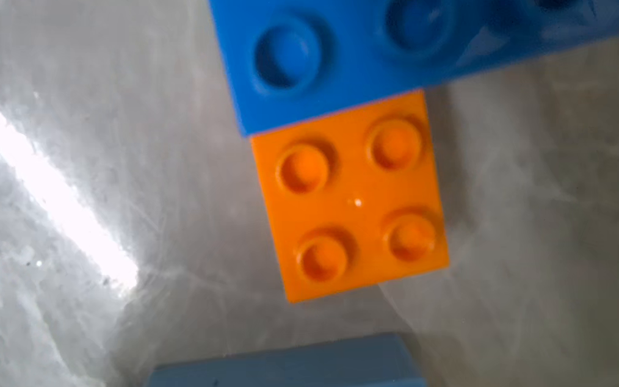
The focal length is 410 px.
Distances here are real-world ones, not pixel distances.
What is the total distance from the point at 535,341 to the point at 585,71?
0.193 feet

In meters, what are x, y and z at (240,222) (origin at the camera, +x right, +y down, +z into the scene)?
(-0.017, 0.007, 0.098)

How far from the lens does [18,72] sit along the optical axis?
0.285 ft

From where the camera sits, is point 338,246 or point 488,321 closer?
point 338,246

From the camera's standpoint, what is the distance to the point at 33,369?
9.8 centimetres

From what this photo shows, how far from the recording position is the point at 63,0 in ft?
0.281

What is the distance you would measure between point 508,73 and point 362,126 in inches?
1.57

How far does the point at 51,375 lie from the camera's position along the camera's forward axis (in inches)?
3.89

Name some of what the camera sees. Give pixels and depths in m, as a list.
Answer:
- orange square (351,198): 0.082 m

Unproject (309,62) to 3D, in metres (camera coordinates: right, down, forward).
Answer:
(0.000, -0.016, 0.055)

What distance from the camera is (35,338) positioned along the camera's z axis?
0.318 feet

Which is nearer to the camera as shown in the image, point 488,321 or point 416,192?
point 416,192

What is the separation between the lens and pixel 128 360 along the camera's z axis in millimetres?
100

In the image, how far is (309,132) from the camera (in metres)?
0.078

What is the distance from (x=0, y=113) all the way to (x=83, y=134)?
0.81 inches

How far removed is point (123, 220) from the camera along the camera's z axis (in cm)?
9.5

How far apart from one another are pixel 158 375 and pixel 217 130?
59 millimetres
